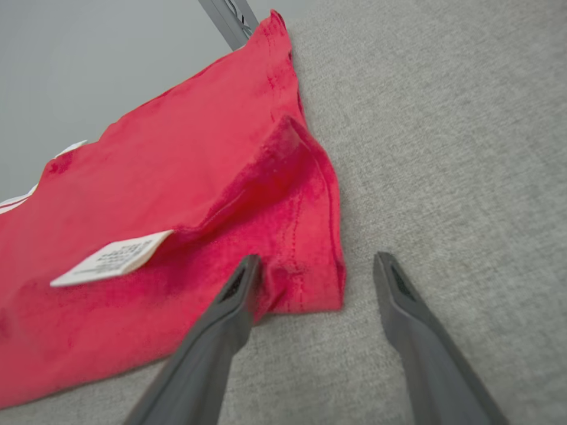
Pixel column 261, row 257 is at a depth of 4 inches.
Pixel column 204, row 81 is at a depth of 10 inches.
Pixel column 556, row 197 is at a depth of 3 inches.
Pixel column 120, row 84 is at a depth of 24 inches.
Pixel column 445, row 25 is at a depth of 6 inches.
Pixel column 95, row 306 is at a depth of 6 inches.
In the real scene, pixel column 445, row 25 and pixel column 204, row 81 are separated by 7 inches, point to point.
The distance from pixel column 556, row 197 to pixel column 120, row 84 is 28 inches.
